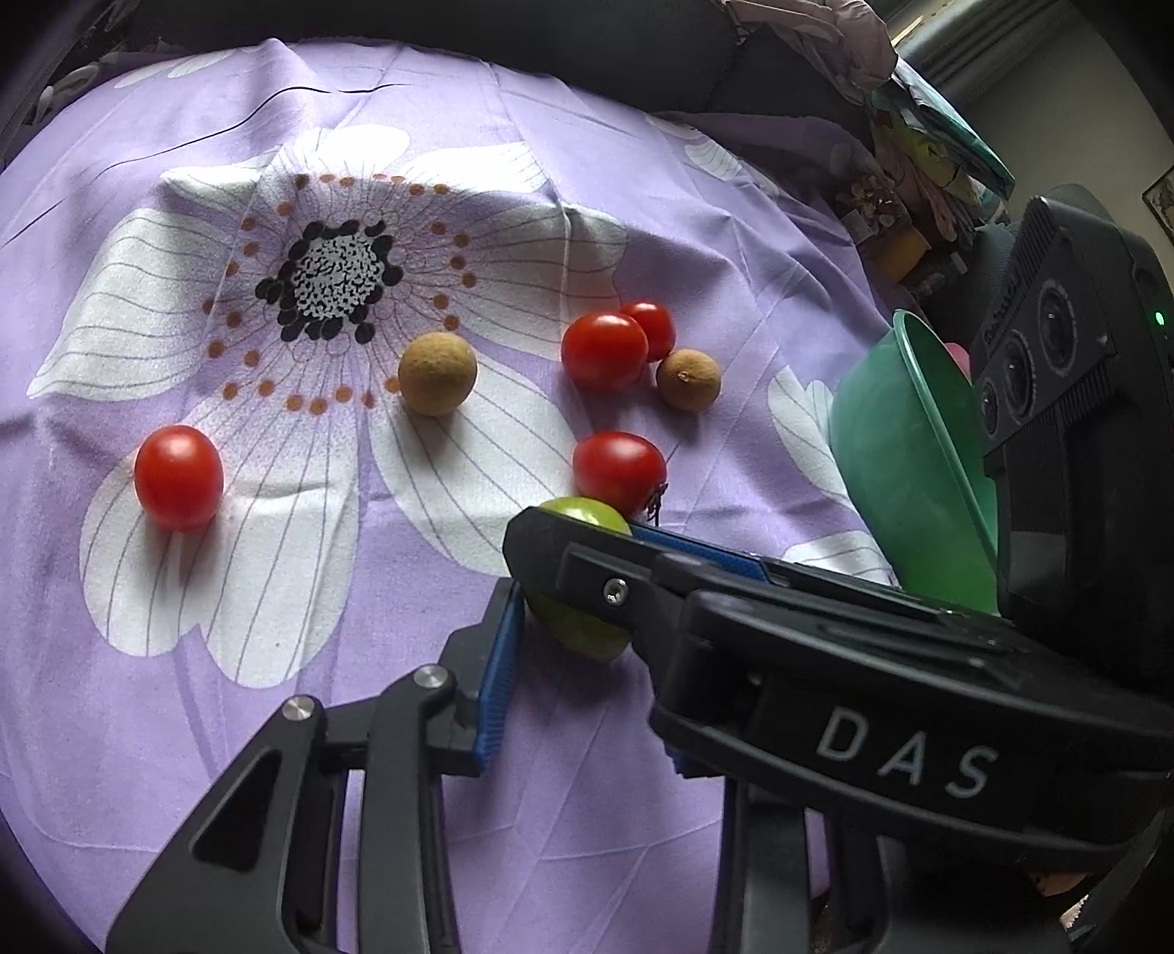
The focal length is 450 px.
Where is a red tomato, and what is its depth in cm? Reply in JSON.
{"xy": [605, 349], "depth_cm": 15.3}
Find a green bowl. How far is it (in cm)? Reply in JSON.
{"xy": [907, 439], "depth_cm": 17.1}
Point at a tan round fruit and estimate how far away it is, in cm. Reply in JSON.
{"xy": [438, 365], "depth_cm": 12.2}
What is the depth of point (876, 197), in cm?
43.0
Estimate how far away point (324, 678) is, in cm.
9.3
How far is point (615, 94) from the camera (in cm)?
36.6
